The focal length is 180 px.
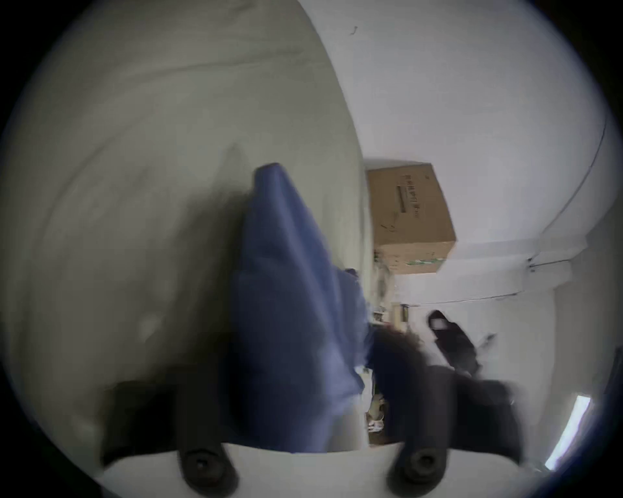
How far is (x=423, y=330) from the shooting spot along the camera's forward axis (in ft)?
8.970

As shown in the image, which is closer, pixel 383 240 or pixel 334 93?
pixel 334 93

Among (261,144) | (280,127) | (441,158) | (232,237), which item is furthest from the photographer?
(441,158)

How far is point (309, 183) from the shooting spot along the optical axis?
0.626 ft

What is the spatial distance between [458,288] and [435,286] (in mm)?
460

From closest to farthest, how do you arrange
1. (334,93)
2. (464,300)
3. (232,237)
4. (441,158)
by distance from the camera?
(232,237), (334,93), (441,158), (464,300)

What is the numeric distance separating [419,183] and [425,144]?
10.66 inches

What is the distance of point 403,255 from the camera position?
1.021 metres

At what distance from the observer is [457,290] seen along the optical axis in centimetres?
253.9

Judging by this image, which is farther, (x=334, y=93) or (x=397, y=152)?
(x=397, y=152)

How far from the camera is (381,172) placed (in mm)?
1160

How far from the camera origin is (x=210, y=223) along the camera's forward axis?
79 mm

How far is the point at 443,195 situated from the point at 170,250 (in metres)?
1.270

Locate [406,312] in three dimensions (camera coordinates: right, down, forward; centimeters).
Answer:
(148.8, 99.0, 255.8)

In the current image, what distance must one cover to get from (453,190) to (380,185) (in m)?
0.694

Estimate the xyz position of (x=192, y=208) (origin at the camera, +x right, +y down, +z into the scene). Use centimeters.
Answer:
(-5.2, -1.8, 6.8)

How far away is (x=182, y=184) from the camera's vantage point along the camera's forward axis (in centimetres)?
6.3

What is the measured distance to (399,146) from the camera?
0.973m

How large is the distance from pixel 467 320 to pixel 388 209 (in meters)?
3.199

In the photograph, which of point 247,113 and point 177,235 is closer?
point 177,235

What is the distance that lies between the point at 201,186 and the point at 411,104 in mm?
1132

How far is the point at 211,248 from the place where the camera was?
79 millimetres

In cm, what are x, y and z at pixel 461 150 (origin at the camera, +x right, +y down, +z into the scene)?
(99.9, -66.4, 83.8)
